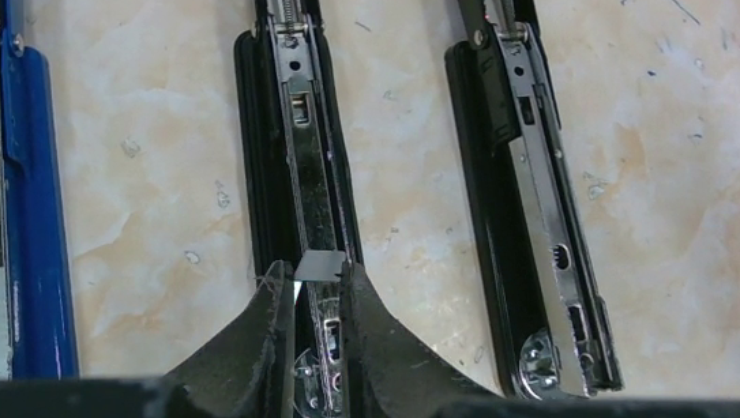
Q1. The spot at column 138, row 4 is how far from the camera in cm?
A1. 22.1 centimetres

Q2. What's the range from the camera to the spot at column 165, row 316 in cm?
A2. 20.6 centimetres

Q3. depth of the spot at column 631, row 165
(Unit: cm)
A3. 26.2 centimetres

